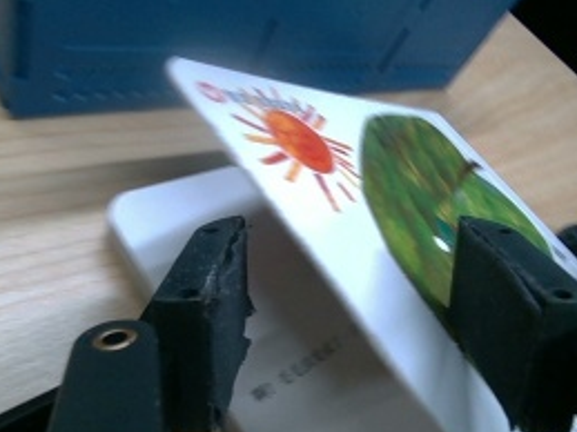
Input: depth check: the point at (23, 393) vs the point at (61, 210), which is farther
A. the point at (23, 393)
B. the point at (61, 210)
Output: B
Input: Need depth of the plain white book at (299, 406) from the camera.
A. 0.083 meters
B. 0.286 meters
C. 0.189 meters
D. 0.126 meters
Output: D
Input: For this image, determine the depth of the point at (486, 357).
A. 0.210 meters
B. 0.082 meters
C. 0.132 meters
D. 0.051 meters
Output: B
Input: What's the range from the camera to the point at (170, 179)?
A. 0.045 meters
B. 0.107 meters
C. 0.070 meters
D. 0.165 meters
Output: D
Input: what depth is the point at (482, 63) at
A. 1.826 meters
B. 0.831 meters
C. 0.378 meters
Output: C
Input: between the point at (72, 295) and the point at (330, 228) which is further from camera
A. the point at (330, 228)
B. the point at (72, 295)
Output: B
